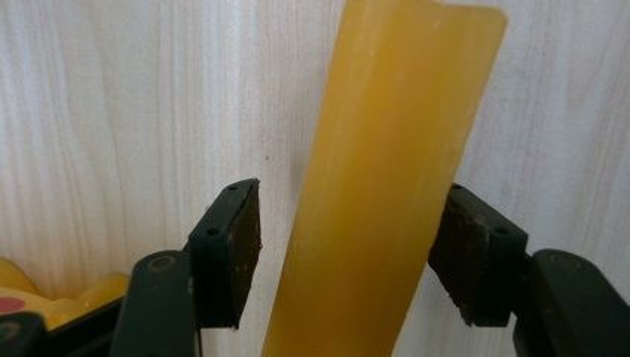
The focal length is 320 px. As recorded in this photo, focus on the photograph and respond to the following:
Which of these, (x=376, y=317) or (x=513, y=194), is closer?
(x=376, y=317)

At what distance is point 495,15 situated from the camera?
6.6 centimetres

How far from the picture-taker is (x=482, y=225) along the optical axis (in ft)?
0.239

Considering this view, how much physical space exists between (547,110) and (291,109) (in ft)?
0.334

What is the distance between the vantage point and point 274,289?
15.2cm

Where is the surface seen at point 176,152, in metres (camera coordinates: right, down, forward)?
(-0.060, -0.011, 0.139)

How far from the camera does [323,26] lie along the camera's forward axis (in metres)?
0.126

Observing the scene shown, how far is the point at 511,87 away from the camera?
126 millimetres

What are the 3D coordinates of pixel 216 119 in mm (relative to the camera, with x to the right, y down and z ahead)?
(-42, -25, 135)

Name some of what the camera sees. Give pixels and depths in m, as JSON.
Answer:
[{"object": "long yellow-orange slab", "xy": [387, 179], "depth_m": 0.061}]

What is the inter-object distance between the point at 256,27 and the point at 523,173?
0.124m

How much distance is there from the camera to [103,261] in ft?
0.499

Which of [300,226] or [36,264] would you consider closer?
[300,226]

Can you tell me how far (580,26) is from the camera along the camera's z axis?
120 mm

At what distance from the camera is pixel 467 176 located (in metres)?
0.134

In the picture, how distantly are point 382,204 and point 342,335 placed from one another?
32 millimetres
